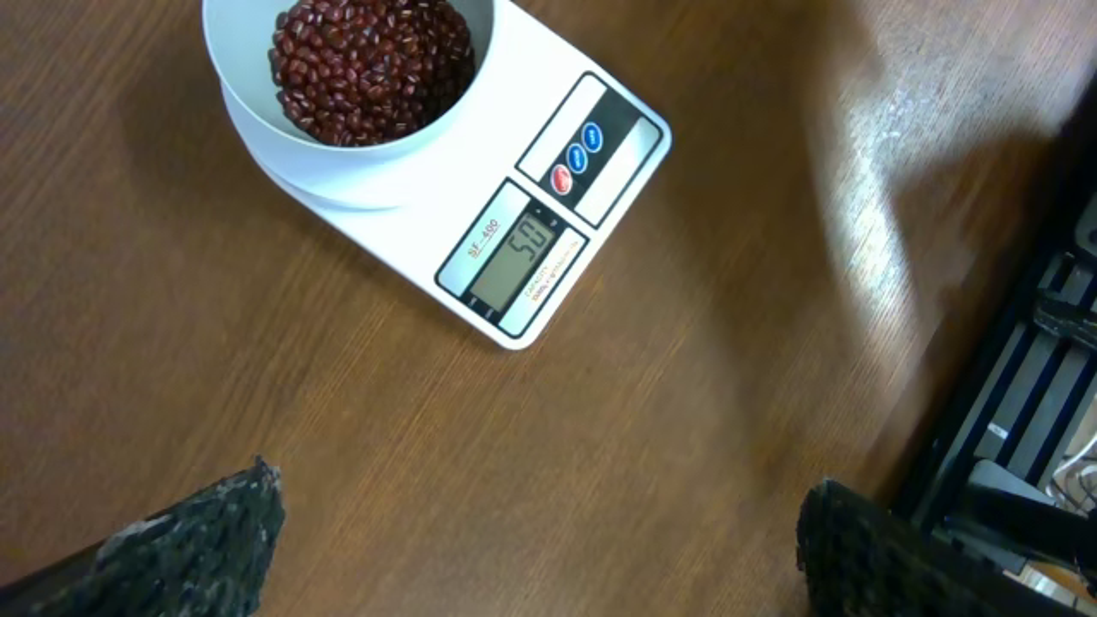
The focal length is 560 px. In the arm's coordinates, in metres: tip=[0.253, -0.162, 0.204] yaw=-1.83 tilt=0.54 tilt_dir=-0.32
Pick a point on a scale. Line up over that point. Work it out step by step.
Scale: pixel (485, 213)
Spot straight below the gripper: (531, 400)
Gap right in the image ≈ -0.025 m
Gap up in the image ≈ 0.100 m
Image right, in the arm's axes = (cos(yaw), sin(yaw)) = (cos(-1.83), sin(-1.83)) = (-0.256, -0.967)
Image up, in the arm's axes = (-sin(yaw), cos(yaw)) = (0.967, -0.256)
Move = gap right * image right + gap up * image up = -0.025 * (-0.256, -0.967) + 0.100 * (0.967, -0.256) = (0.103, -0.001) m
Target = tip + move = (0.253, -0.162) + (0.103, -0.001) = (0.356, -0.163) m
Length of the move = sqrt(0.103^2 + (-0.001)^2) = 0.103 m
Already lined up (within 0.02 m)? 0.103 >= 0.02, so no
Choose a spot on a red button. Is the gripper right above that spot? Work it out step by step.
Red button: pixel (561, 177)
Spot straight below the gripper: (531, 400)
Gap right in the image ≈ 0.015 m
Gap up in the image ≈ 0.121 m
Image right, in the arm's axes = (cos(yaw), sin(yaw)) = (cos(-1.83), sin(-1.83)) = (-0.256, -0.967)
Image up, in the arm's axes = (-sin(yaw), cos(yaw)) = (0.967, -0.256)
Move = gap right * image right + gap up * image up = 0.015 * (-0.256, -0.967) + 0.121 * (0.967, -0.256) = (0.113, -0.045) m
Target = tip + move = (0.253, -0.162) + (0.113, -0.045) = (0.366, -0.207) m
Length of the move = sqrt(0.113^2 + (-0.045)^2) = 0.122 m
Lined up (within 0.02 m)? 0.122 >= 0.02, so no
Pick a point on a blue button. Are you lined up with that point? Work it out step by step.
Blue button: pixel (592, 131)
Spot straight below the gripper: (531, 400)
Gap right in the image ≈ 0.030 m
Gap up in the image ≈ 0.147 m
Image right, in the arm's axes = (cos(yaw), sin(yaw)) = (cos(-1.83), sin(-1.83)) = (-0.256, -0.967)
Image up, in the arm's axes = (-sin(yaw), cos(yaw)) = (0.967, -0.256)
Move = gap right * image right + gap up * image up = 0.030 * (-0.256, -0.967) + 0.147 * (0.967, -0.256) = (0.134, -0.067) m
Target = tip + move = (0.253, -0.162) + (0.134, -0.067) = (0.387, -0.229) m
Length of the move = sqrt(0.134^2 + (-0.067)^2) = 0.150 m
Lined up (within 0.02 m)? 0.150 >= 0.02, so no
